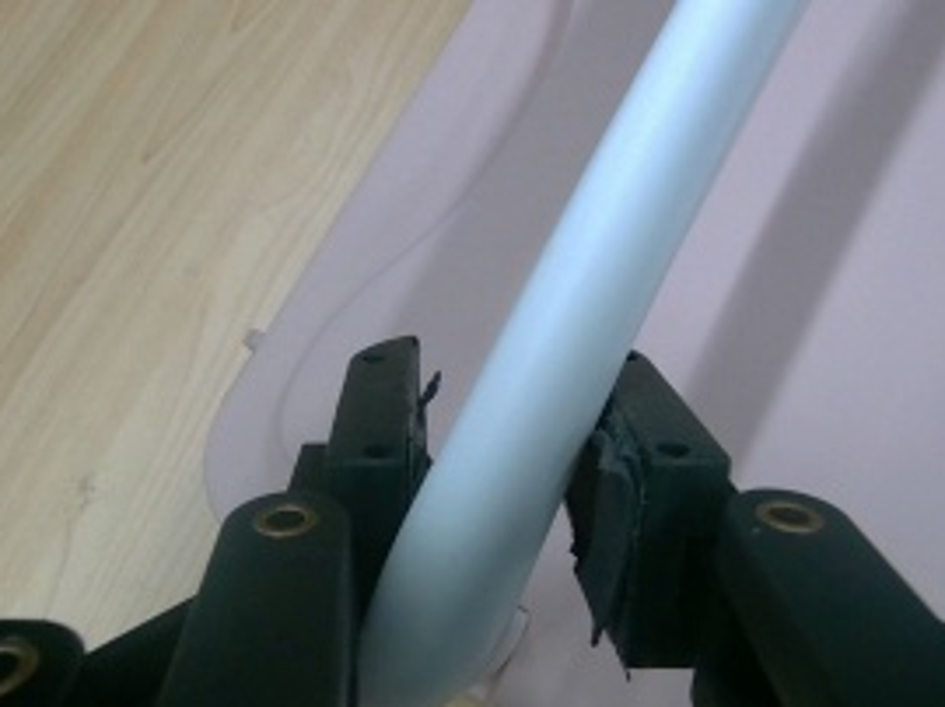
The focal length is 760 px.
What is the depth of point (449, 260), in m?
0.209
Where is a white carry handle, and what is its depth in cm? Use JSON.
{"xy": [470, 540], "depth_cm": 8.9}
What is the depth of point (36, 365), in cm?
33.3
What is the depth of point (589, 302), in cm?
9.2
